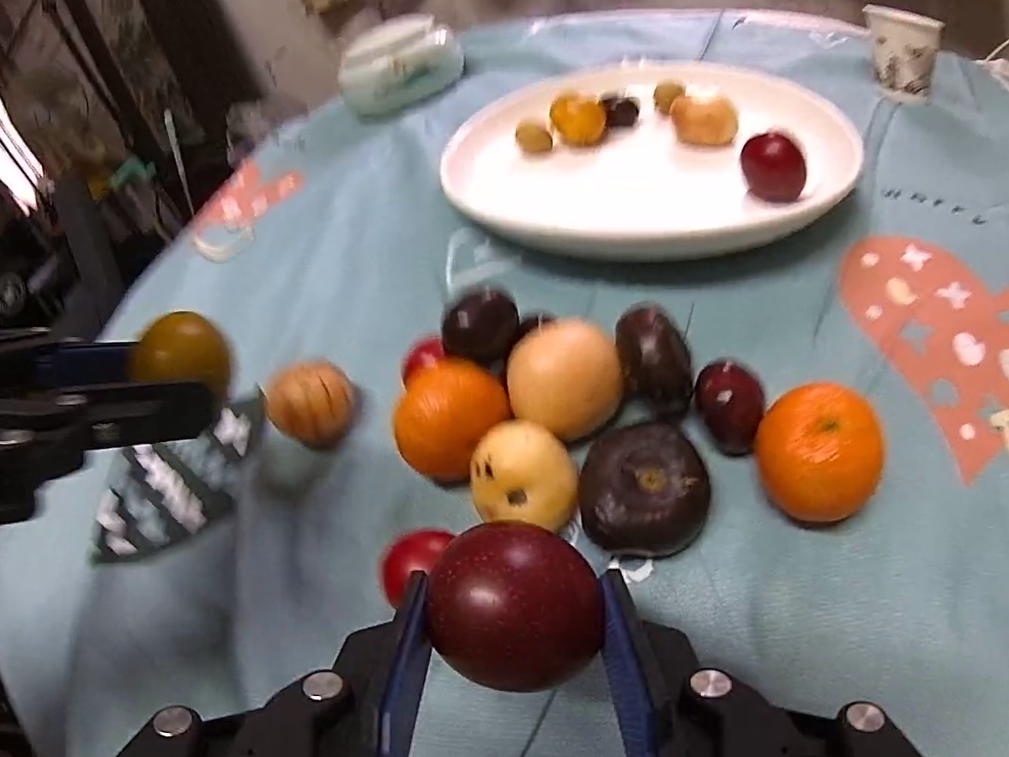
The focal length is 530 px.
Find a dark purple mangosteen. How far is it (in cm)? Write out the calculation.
Location: (643, 490)
Opposite edges: (640, 557), (650, 421)
Apparent size = √((650 - 640)² + (557 - 421)²) = 136 px
Physical size ≈ 4.6 cm
Depth = focal length · physical size / apparent size = 530 · 4.6 / 136 = 17.9 cm
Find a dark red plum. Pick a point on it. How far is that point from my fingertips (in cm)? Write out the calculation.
Where the fingertips would meet: at (523, 597), depth ≈ 12.9 cm
Dark red plum: at (515, 605), depth ≈ 9.5 cm
Forward = object depth - fingertip depth = 9.5 - 12.9 = -3.4 cm
Right of the fingertips ≈ -0.2 cm
Down from the fingertips ≈ -0.8 cm
Straight-line distance = √(forward² + right² + down²) = √((-3.4)² + (-0.2)² + (-0.8)²) = 3.5 cm
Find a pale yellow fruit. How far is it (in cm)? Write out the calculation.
Location: (524, 470)
Opposite edges: (469, 465), (578, 482)
Apparent size = √((578 - 469)² + (482 - 465)²) = 110 px
Physical size ≈ 3.6 cm
Depth = focal length · physical size / apparent size = 530 · 3.6 / 110 = 17.3 cm
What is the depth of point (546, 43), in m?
0.470
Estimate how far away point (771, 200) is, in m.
0.232
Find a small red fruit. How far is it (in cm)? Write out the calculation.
Location: (410, 555)
Opposite edges: (382, 587), (440, 529)
Apparent size = √((440 - 382)² + (587 - 529)²) = 82 px
Physical size ≈ 2.8 cm
Depth = focal length · physical size / apparent size = 530 · 2.8 / 82 = 18.1 cm
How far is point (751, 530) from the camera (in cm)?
16.7
